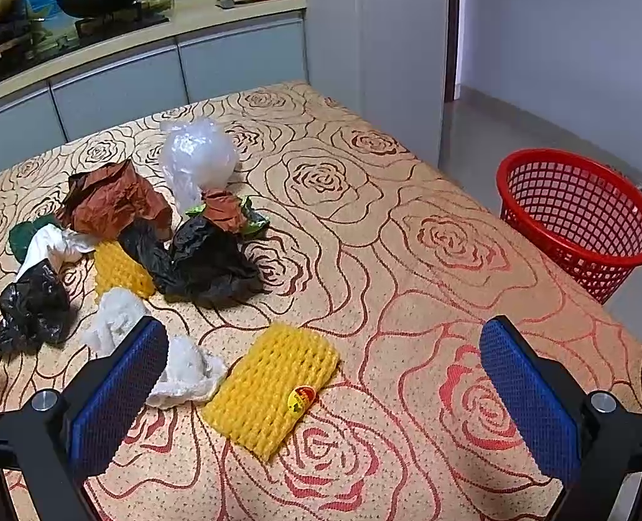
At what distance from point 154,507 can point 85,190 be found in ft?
0.813

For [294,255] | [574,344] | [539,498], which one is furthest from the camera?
[294,255]

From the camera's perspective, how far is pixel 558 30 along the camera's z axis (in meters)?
1.430

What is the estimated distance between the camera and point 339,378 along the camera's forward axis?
217mm

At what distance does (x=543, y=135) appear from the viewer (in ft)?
5.999

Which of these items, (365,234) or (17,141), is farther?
(17,141)

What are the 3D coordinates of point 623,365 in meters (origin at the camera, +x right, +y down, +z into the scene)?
(0.201, 0.078, 0.192)

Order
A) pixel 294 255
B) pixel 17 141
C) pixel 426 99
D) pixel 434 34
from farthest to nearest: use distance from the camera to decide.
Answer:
pixel 426 99, pixel 434 34, pixel 17 141, pixel 294 255

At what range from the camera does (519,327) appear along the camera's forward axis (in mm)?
229

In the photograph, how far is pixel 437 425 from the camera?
7.48 inches

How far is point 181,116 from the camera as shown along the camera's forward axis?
20.87 inches

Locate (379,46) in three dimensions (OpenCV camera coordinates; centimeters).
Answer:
(14.8, -53.4, 84.9)

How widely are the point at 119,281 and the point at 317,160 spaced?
240 mm

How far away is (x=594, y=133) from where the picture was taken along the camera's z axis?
5.094 feet

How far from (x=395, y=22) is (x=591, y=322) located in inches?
34.76

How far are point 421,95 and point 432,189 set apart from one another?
31.54 inches

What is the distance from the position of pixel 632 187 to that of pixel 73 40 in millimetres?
1391

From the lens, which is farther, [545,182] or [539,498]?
[545,182]

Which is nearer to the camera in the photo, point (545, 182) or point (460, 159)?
point (545, 182)

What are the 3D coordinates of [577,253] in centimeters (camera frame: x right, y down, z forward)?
(22.0, 0.0, 27.7)

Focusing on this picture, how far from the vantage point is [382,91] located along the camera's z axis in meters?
0.941

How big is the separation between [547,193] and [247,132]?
40.3 centimetres

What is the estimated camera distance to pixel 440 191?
346mm
